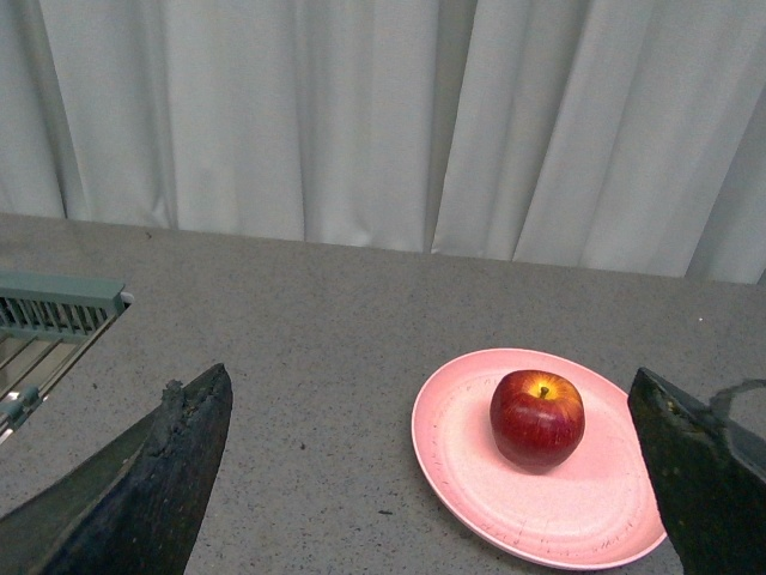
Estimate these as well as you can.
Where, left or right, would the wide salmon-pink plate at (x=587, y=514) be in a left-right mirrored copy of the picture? left
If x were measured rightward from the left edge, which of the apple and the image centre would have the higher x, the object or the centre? the object
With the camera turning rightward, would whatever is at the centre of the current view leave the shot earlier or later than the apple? earlier
